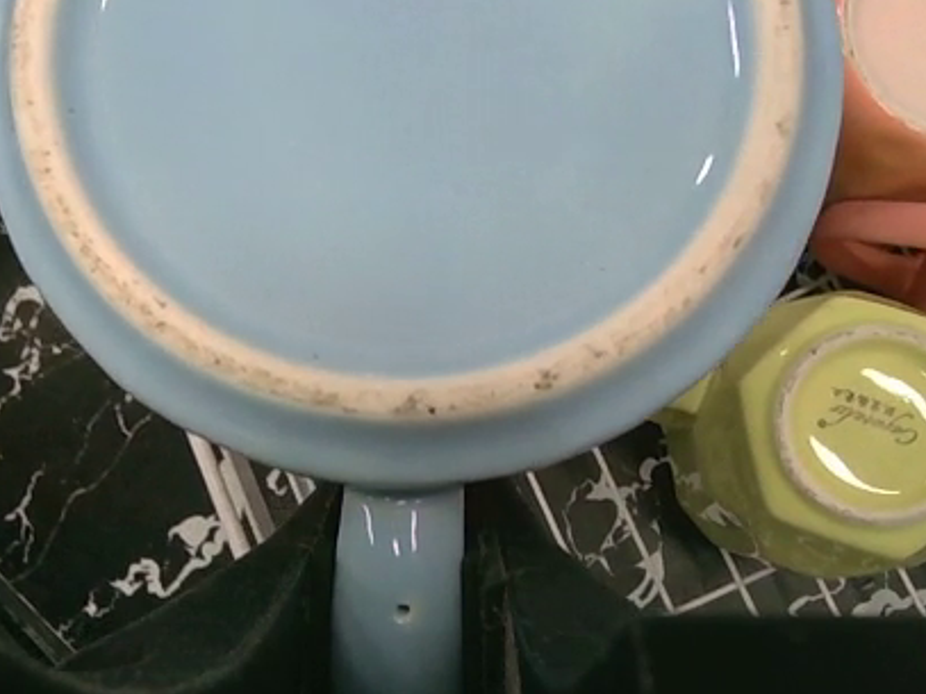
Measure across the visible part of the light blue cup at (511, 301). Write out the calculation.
True size ≈ 8.1 cm
Opposite edges: (48, 301), (770, 301)
Size in the image = 770 - 48 = 722 px
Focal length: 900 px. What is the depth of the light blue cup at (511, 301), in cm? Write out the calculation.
Depth = focal length * true size / size in the image = 900 * 8.1 / 722 = 10.1 cm
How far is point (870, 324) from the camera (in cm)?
21.3
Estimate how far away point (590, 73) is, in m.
0.103
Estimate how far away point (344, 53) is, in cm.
10.4
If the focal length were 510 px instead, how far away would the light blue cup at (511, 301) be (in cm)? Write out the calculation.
Depth = focal length * true size / size in the image = 510 * 8.1 / 722 = 5.7 cm
